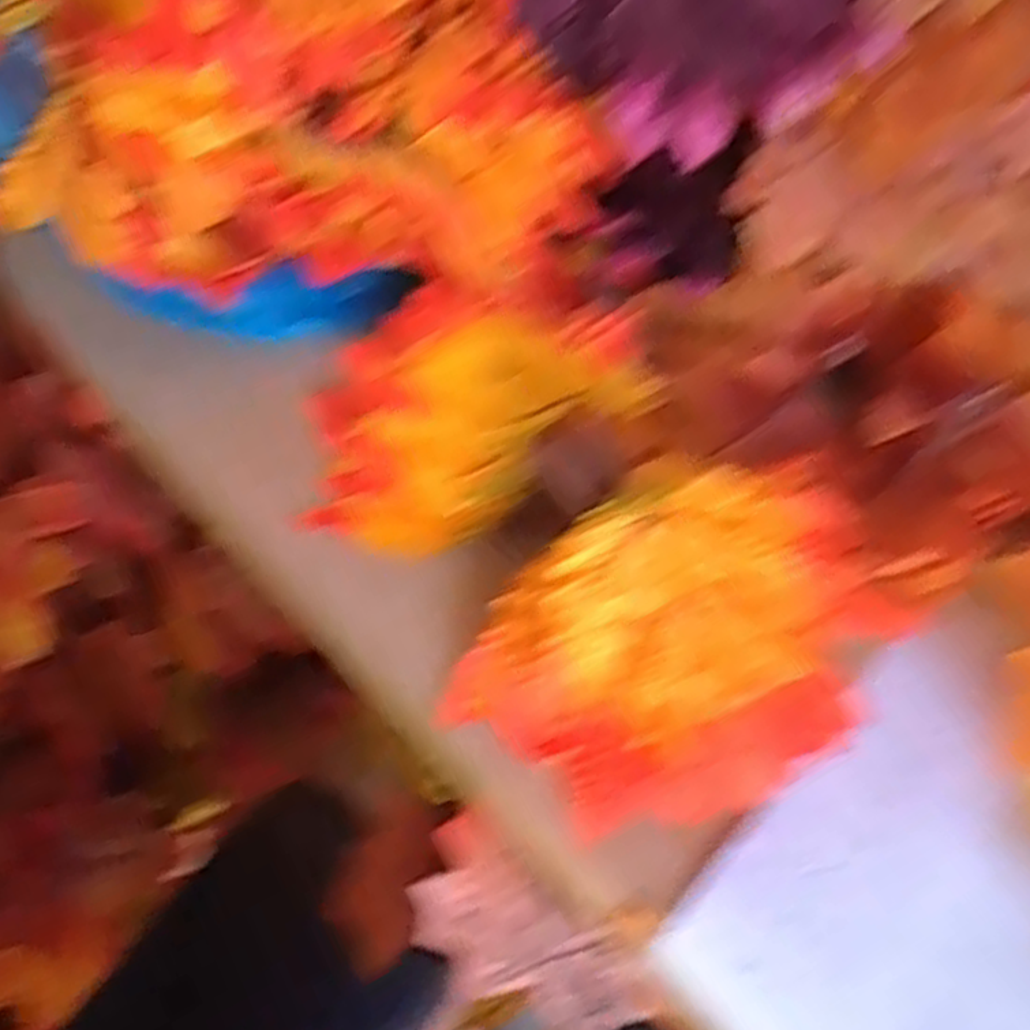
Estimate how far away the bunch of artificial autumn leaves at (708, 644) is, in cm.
32.5
